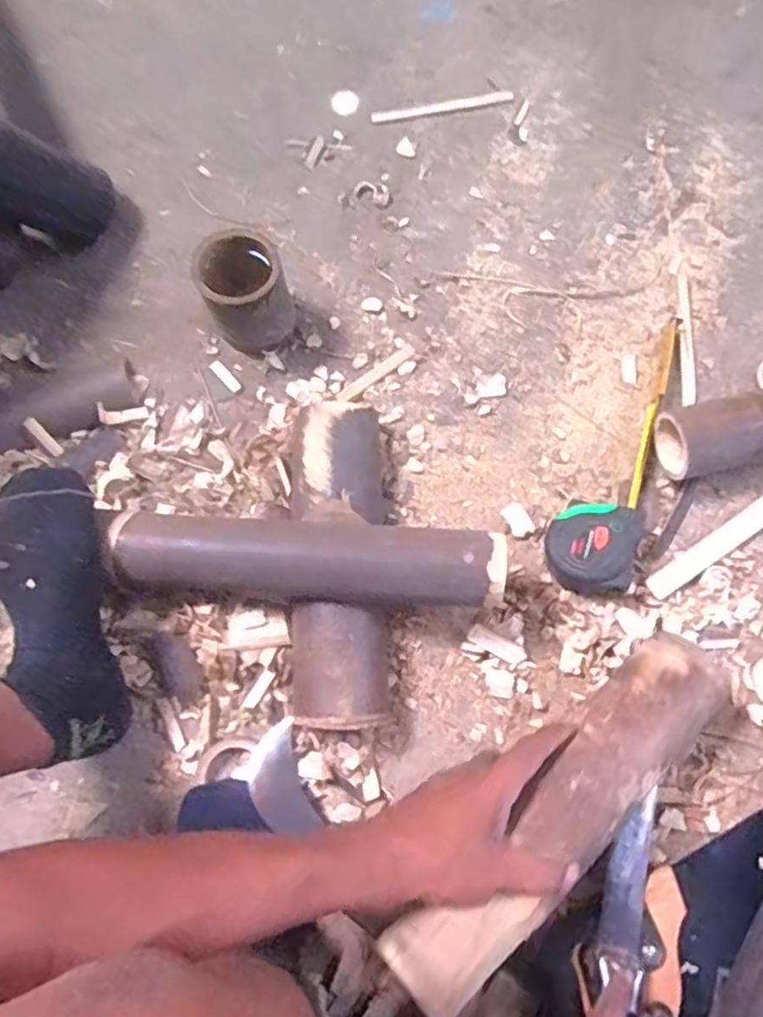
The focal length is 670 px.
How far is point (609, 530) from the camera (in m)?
0.608
